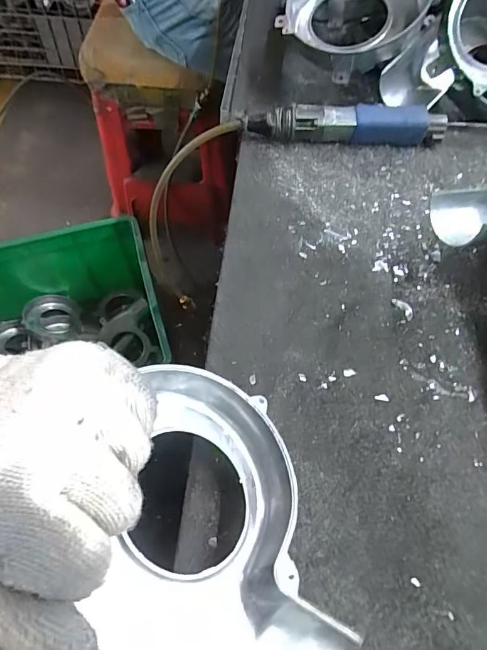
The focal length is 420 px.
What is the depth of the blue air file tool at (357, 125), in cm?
42.7
